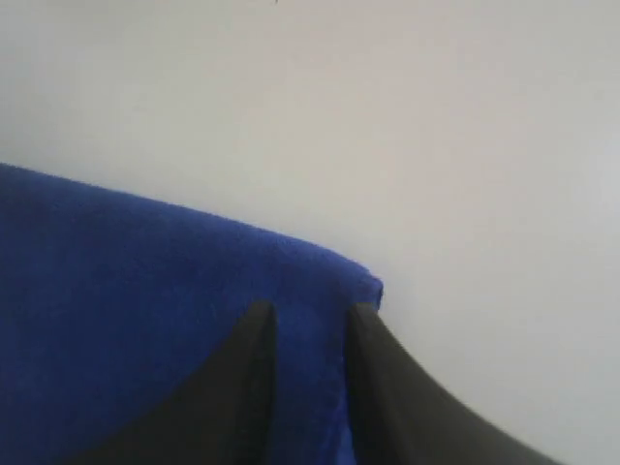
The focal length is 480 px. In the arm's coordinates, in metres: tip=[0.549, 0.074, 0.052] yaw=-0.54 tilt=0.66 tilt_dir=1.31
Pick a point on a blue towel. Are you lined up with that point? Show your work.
Blue towel: pixel (123, 286)
Going straight down, the gripper lands at: (325, 340)
Error right in the picture ≈ -0.071 m
Error up in the picture ≈ 0.018 m
Picture right, in the arm's axes = (cos(yaw), sin(yaw)) = (cos(-0.54), sin(-0.54)) = (0.858, -0.514)
Picture up, in the arm's axes = (-sin(yaw), cos(yaw)) = (0.514, 0.858)
Move = error right * picture right + error up * picture up = -0.071 * (0.858, -0.514) + 0.018 * (0.514, 0.858) = (-0.052, 0.052) m
Target = tip + move = (0.549, 0.074) + (-0.052, 0.052) = (0.497, 0.126) m
Length of the move = sqrt((-0.052)^2 + 0.052^2) = 0.074 m
Lined up (within 0.02 m)? 0.074 >= 0.02, so no
